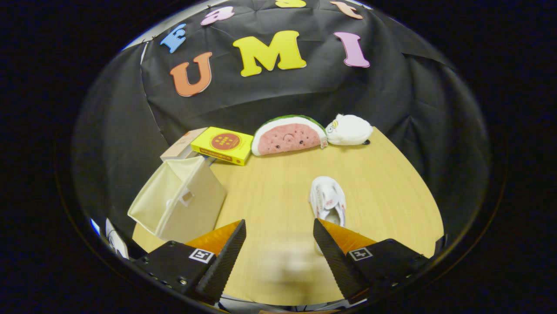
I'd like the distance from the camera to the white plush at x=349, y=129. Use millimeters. 483 mm.
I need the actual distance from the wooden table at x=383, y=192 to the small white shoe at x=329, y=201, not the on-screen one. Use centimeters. 22.2 cm.
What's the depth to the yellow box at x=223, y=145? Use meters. 0.561 m.
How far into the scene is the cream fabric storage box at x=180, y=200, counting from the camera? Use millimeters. 239 mm.
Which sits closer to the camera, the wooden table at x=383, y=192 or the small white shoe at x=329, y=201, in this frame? The small white shoe.
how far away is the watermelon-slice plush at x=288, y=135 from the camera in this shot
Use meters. 0.510 m.
